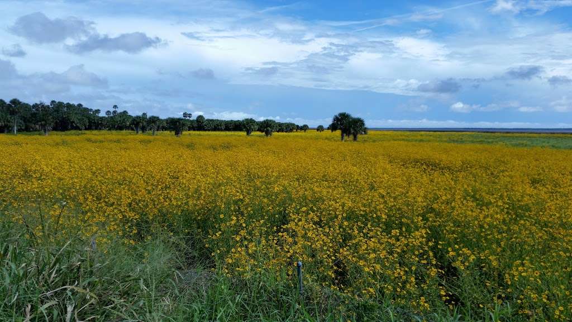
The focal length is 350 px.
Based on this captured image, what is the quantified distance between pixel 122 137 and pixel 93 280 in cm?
3685

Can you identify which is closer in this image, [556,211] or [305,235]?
[305,235]

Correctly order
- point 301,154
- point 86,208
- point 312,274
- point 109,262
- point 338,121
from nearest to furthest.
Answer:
1. point 109,262
2. point 312,274
3. point 86,208
4. point 301,154
5. point 338,121

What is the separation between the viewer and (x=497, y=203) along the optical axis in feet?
26.3

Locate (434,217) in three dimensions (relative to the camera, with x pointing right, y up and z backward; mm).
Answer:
(3122, -1177, -7262)

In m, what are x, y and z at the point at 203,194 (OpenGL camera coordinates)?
(-1.96, -0.80, -8.22)

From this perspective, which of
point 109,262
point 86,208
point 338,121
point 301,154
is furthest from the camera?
point 338,121

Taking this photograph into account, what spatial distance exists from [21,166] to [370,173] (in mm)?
13106

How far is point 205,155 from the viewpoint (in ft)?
62.0

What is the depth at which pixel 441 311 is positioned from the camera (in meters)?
4.46

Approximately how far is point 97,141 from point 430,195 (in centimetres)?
3342

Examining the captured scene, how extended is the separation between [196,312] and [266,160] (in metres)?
12.0

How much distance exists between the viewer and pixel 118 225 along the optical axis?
7.18 m

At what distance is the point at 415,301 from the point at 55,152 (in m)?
20.1

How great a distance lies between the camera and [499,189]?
10.2 metres

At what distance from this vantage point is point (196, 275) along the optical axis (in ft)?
17.0

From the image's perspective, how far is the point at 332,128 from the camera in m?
50.8

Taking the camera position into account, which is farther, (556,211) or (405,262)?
(556,211)

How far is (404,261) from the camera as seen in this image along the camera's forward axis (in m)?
5.28

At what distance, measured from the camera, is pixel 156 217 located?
7.31 m

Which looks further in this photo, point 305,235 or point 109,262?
point 305,235

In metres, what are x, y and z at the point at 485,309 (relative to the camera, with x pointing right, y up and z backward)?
(2.29, -1.71, -3.98)

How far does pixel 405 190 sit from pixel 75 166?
11332 mm
